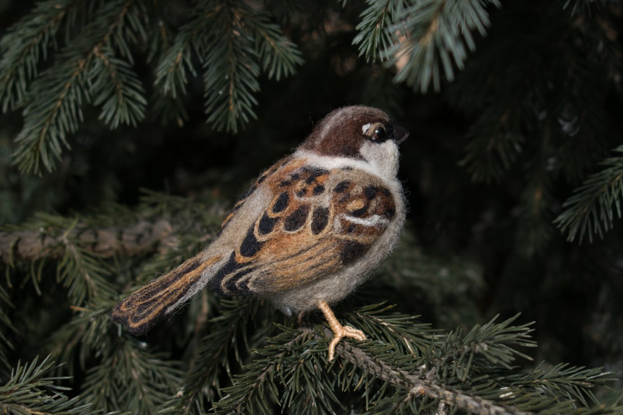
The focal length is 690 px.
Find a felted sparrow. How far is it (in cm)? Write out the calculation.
Position in the image: (300, 228)
Opposite edges: (133, 333), (407, 133)
Span in the image = √((407 − 133)² + (333 − 133)²) = 339 px
True span ≈ 12.3 cm
Distance from the camera = focal length × true span ÷ span in the image = 690 × 12.3 ÷ 339 = 25.0 cm
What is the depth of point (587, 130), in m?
0.296
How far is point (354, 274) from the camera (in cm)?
25.4
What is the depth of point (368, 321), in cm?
26.5
